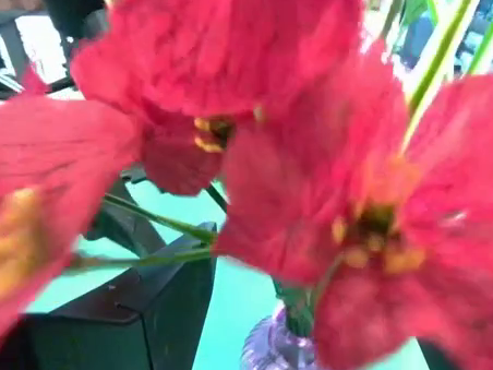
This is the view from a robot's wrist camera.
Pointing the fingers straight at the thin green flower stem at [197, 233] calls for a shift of three centimetres to the left and one centimetre up.
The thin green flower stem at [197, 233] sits nine centimetres from the camera.
